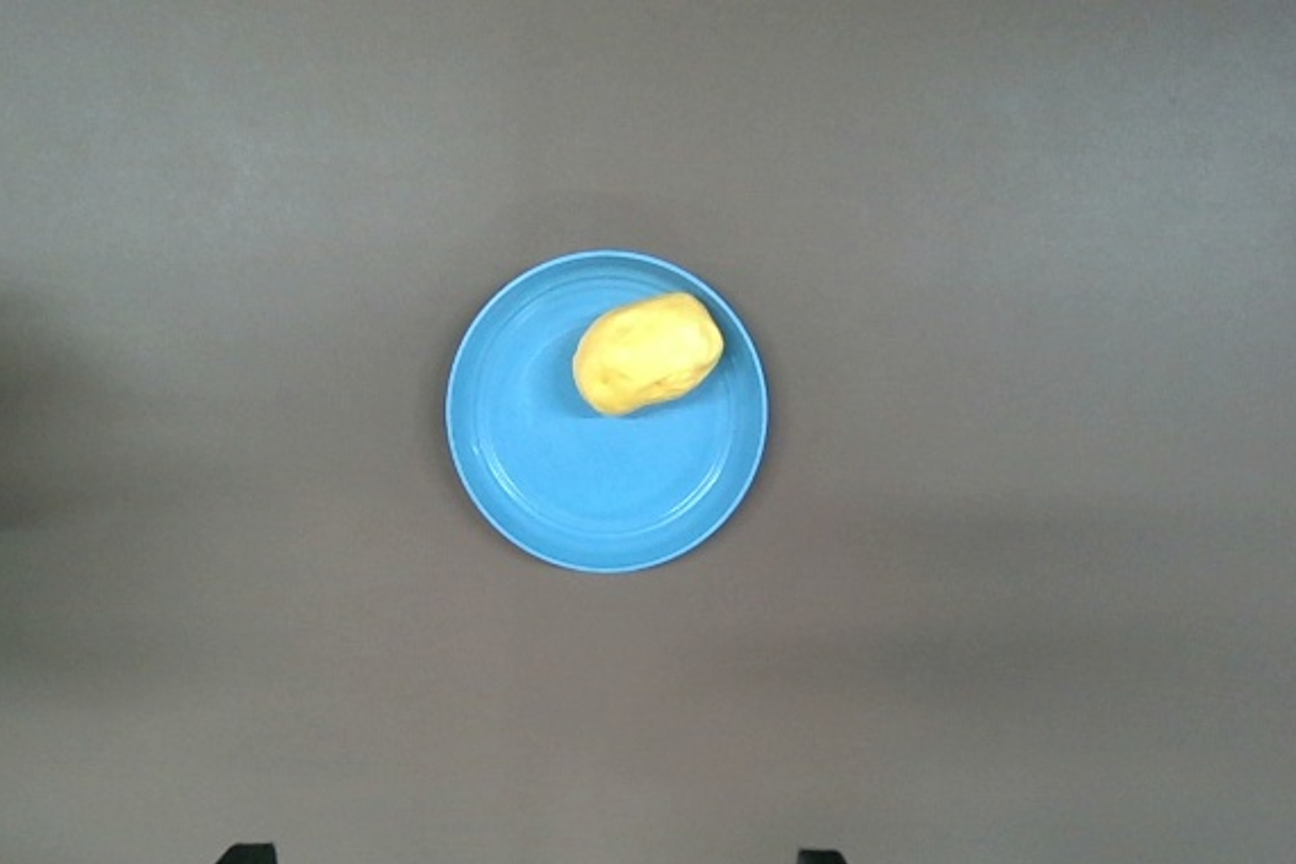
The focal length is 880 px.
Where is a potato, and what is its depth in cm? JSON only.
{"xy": [646, 351], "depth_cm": 50.5}
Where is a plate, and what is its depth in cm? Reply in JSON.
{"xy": [576, 469], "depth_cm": 56.6}
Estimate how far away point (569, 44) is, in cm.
50.8
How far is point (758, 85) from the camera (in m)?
0.51
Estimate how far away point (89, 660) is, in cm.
61.4
